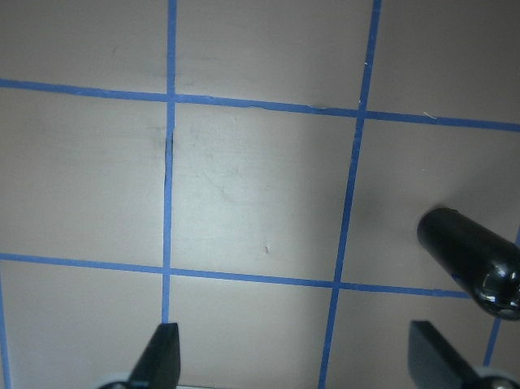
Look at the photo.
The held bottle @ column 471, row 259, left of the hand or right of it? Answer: Right.
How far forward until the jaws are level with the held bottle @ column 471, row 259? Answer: 8.5 in.
